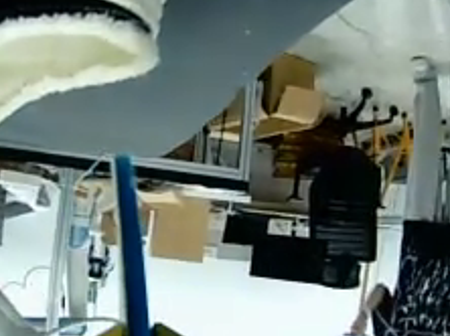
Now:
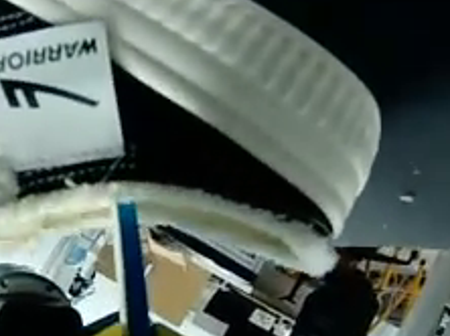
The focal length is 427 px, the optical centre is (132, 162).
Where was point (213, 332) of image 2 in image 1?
[241, 258]
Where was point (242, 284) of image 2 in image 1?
[240, 197]
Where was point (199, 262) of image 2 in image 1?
[192, 192]
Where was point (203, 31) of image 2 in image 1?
out of view
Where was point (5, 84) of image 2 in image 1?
out of view
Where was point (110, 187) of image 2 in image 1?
out of view
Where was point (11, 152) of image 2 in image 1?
out of view
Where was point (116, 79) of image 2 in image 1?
out of view
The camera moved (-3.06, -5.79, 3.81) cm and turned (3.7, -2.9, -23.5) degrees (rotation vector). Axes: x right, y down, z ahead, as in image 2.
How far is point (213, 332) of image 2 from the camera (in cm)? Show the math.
Same point in image 1: (241, 258)
Lens distortion: too large to triangulate
Estimated depth ≈ 321.2 cm
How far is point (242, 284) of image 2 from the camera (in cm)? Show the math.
Same point in image 1: (240, 197)
Lens distortion: too large to triangulate
Estimated depth ≈ 142.8 cm
